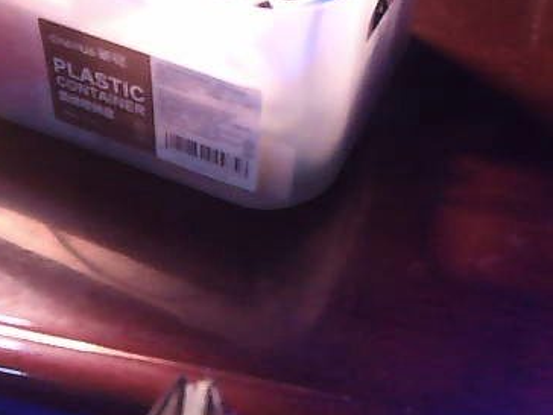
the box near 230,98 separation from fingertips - 132 mm
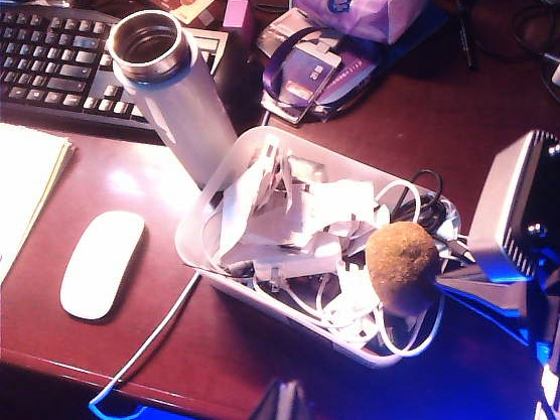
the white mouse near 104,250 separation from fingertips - 444 mm
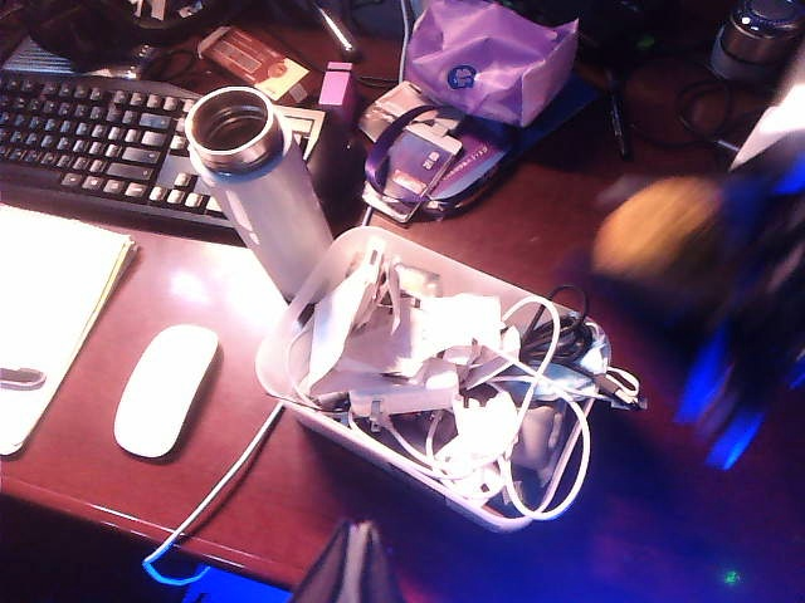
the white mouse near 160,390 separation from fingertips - 439 mm
